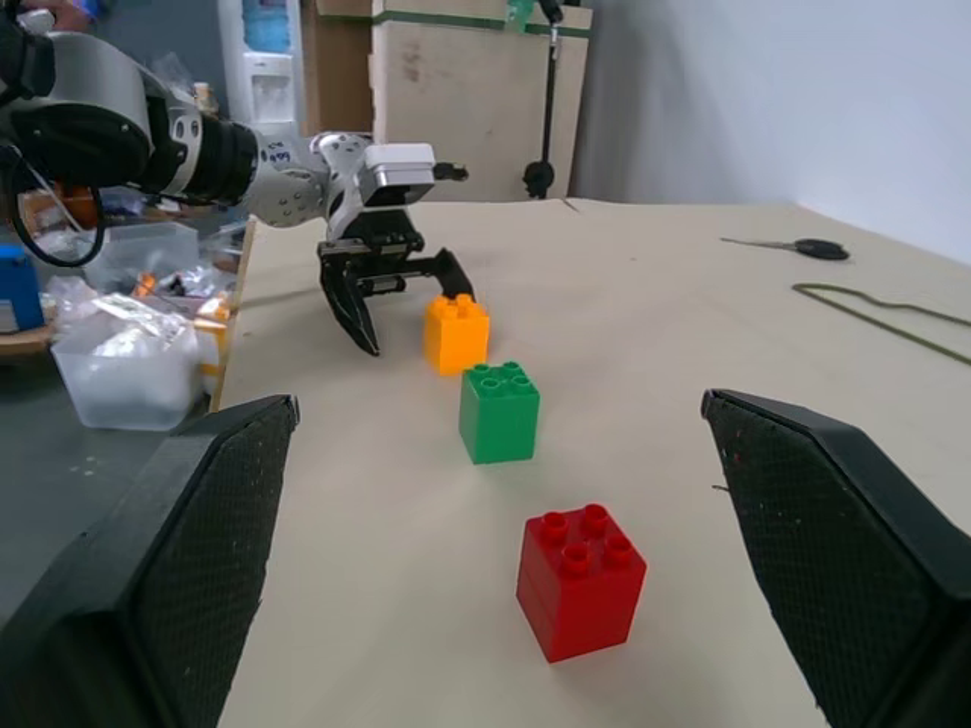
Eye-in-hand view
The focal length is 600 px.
For the red cube at (581, 569) versus the green cube at (501, 398), the deeper object is the green cube.
To fit around the orange-yellow cube at (457, 325), the fingers should spread 1.5 inches.
The estimated depth of the orange-yellow cube at (457, 325) from the camera is 14.2 inches.
